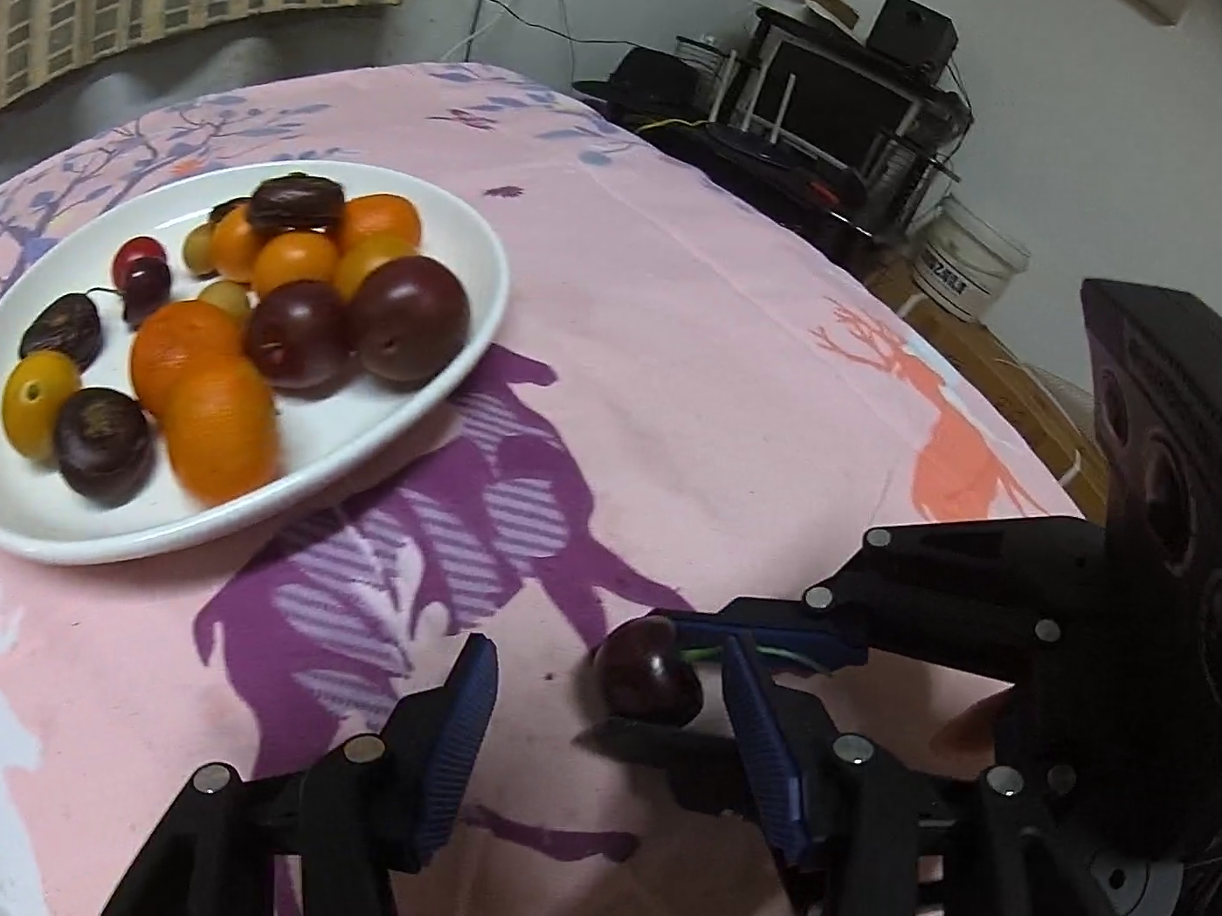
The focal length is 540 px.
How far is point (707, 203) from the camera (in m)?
0.37
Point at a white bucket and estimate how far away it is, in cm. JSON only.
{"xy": [971, 255], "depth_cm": 91.7}
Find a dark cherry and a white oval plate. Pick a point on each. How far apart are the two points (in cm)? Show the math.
Dark cherry: at (648, 671), depth ≈ 12.3 cm
White oval plate: at (460, 351), depth ≈ 16.2 cm
Offset across the image ≈ 10.6 cm
Depth offset = 16.2 − 12.3 = 3.9 cm
Straight-line distance = √(offset across the image² + depth offset²) = √(10.6² + 3.9²) = 11.3 cm
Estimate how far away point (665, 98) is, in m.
0.92
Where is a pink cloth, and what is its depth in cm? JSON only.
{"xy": [705, 360], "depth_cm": 24.6}
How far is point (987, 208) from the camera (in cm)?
92.4
